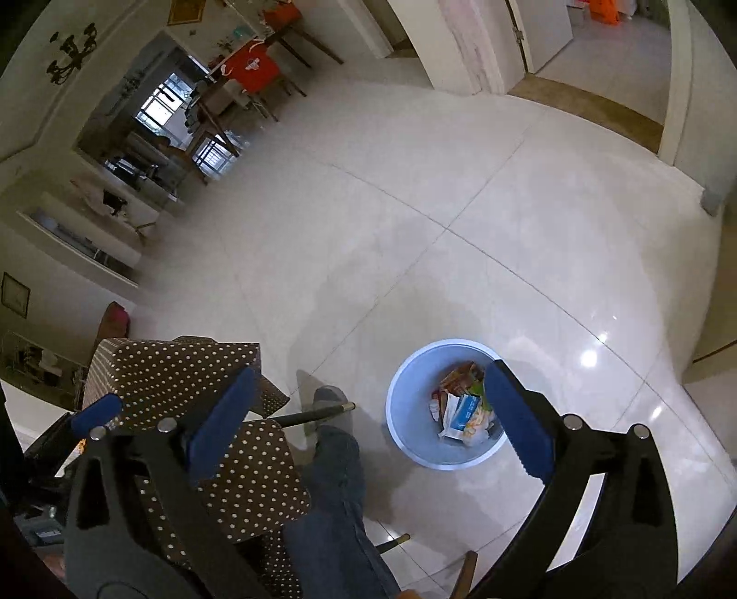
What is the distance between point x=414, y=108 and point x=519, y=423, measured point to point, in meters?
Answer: 1.748m or so.
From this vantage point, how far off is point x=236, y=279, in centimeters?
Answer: Somewhere near 154.0cm.
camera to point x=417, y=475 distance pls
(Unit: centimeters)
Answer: The camera is 70.4cm from point x=417, y=475.
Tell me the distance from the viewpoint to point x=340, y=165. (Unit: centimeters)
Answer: About 149.6cm from the camera.
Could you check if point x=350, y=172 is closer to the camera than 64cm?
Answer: no
